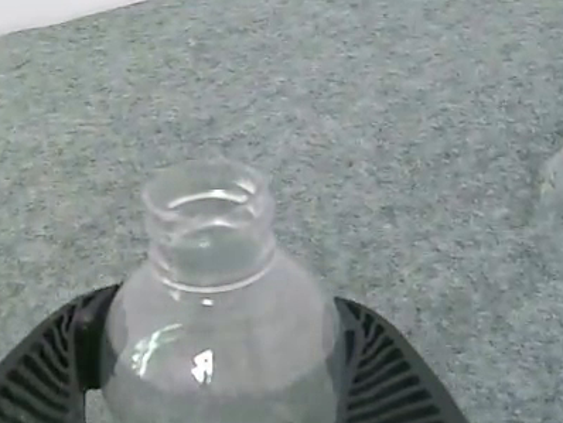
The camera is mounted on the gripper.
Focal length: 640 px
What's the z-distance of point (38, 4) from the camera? 15.5 inches
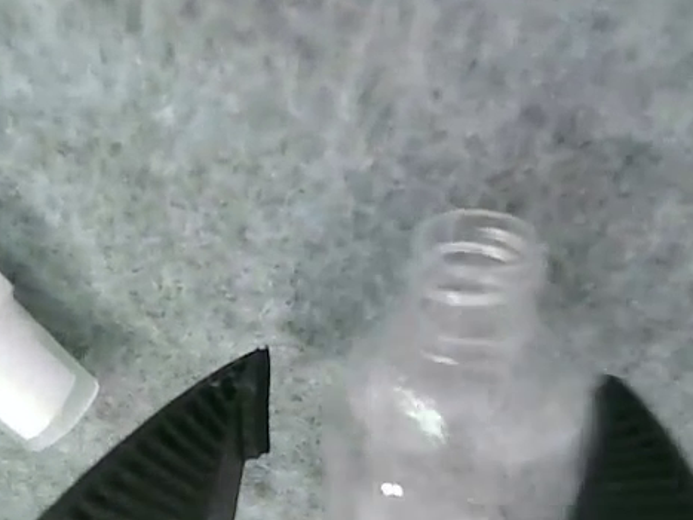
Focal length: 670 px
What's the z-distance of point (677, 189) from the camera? 4.2 inches
